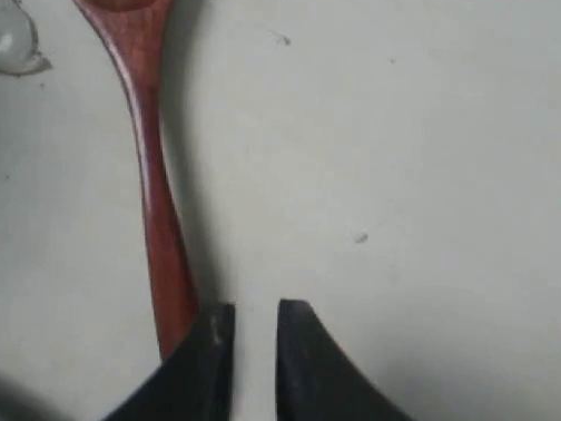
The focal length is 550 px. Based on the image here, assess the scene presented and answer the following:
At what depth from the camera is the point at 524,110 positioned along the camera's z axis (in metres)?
0.19

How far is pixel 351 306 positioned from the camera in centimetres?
18.1

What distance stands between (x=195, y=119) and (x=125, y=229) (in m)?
0.04

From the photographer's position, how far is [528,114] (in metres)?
0.19

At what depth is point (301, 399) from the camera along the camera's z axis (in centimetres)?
8.6

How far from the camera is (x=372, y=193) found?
18.3 cm

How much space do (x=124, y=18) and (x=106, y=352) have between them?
10.3 centimetres

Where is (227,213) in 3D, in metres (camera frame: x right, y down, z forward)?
(-0.017, 0.001, 0.176)

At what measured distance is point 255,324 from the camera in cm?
17.7

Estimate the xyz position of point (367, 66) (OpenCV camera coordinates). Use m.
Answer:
(0.029, -0.048, 0.184)

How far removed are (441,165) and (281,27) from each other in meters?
0.07

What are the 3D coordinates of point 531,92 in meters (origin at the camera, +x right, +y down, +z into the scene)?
(0.086, -0.040, 0.191)

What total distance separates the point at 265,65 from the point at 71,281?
9.3 centimetres

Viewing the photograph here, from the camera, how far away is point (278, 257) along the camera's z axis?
17.8 cm

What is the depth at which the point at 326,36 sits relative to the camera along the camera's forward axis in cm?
18.2

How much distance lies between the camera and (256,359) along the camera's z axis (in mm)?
176

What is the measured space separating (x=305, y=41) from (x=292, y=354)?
0.12 meters

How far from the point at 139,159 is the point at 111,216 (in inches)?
0.82
